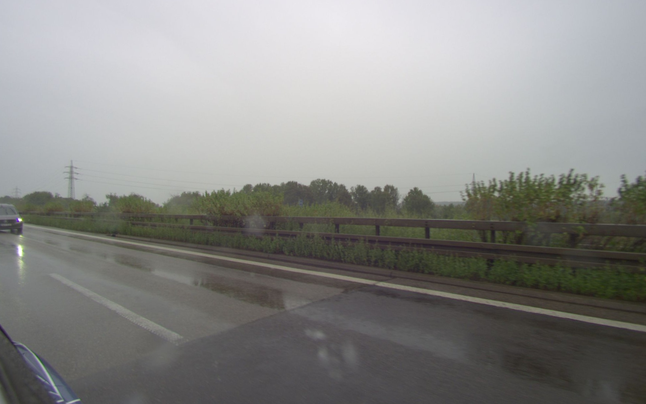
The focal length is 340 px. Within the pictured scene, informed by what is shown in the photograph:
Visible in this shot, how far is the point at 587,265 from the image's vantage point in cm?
562

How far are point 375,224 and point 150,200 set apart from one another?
46.0 ft

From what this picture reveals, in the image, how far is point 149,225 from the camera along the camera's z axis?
1602 cm

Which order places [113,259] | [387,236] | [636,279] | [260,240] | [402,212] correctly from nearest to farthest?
1. [636,279]
2. [387,236]
3. [402,212]
4. [260,240]
5. [113,259]

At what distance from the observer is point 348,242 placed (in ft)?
28.0

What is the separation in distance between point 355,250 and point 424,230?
184cm

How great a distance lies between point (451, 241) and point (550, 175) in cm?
209

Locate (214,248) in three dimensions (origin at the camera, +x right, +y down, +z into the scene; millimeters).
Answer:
(-3710, 1541, 11796)

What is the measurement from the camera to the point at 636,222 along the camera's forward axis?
5.51m

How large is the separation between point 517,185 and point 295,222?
19.4 ft

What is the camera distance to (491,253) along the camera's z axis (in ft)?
21.5

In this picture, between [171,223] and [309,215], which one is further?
[171,223]

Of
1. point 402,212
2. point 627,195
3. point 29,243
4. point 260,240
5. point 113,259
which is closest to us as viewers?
point 627,195

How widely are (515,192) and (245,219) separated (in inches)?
316

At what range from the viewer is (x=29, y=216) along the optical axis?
33693 millimetres

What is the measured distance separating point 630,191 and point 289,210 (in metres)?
8.72

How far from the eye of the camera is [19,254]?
11.1 m

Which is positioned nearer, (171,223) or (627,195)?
(627,195)

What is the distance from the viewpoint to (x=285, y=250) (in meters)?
10.0

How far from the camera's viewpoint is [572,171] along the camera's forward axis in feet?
19.8

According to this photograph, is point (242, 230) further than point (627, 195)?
Yes

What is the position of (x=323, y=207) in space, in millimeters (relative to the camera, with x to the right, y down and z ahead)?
(17, 196, 12086)

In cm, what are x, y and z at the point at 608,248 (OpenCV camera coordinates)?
(479, 76, 584)
